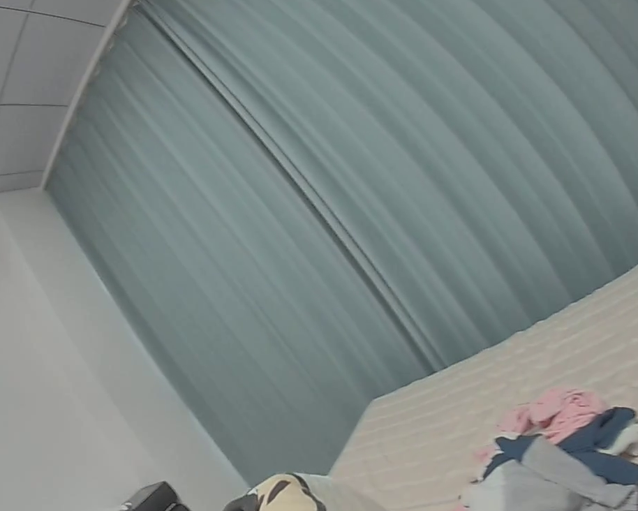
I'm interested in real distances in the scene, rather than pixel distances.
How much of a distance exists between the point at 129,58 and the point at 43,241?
1.402m

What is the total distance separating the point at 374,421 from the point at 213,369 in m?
1.163

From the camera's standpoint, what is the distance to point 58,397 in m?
1.888

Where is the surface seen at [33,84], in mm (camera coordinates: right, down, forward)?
(-1654, -1111, 1689)

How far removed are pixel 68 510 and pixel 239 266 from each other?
1.841 metres

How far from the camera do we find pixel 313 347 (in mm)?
1784

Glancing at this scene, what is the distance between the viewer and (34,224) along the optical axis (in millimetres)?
2157

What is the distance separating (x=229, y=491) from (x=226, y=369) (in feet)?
3.025

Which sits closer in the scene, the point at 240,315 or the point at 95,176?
the point at 240,315

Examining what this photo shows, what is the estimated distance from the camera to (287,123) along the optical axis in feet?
5.254

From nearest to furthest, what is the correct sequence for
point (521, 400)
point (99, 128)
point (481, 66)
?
1. point (521, 400)
2. point (481, 66)
3. point (99, 128)

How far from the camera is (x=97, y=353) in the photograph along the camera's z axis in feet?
6.522

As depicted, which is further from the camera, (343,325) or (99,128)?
(99,128)

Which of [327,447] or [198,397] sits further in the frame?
[198,397]

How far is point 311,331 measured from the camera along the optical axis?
1.769 meters

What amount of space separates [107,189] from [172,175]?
1.965 feet

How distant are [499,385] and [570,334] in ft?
0.822

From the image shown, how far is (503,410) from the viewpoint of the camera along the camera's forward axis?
2.739ft

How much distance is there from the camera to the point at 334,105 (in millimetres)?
1519

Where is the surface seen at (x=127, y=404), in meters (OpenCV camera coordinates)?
(-1.196, 0.926, 1.943)

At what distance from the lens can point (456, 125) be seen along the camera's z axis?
136.6cm

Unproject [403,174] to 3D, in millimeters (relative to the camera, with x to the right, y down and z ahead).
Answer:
(346, -330, 1479)

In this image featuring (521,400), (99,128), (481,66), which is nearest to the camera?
(521,400)
